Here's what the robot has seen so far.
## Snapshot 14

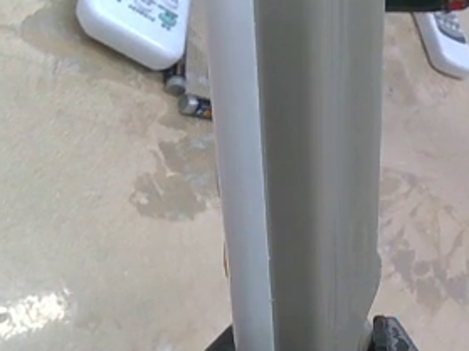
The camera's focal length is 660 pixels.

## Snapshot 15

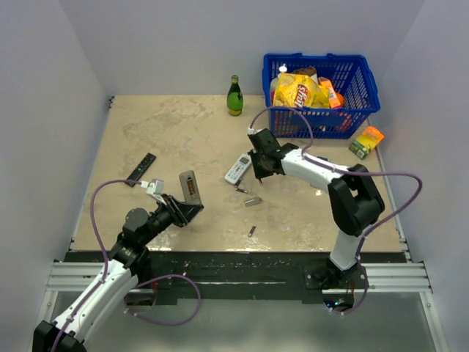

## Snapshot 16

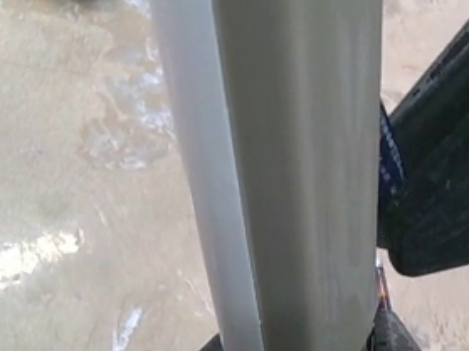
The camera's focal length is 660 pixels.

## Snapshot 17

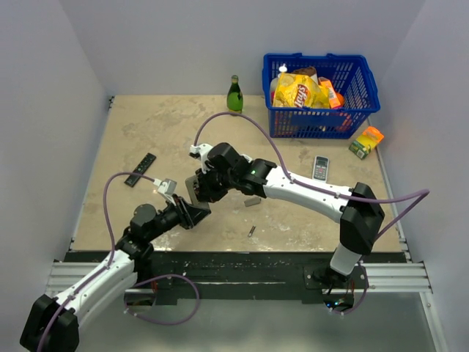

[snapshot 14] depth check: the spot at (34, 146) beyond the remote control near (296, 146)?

Yes.

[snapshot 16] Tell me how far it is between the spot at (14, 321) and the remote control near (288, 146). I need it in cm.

18.0 cm.

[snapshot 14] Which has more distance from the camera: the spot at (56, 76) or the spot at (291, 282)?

The spot at (56, 76).

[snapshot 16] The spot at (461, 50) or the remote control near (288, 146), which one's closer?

The remote control near (288, 146).

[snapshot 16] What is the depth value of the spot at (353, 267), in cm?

8.5 cm.

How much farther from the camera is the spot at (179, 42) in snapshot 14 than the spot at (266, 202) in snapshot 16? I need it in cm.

25.2 cm.

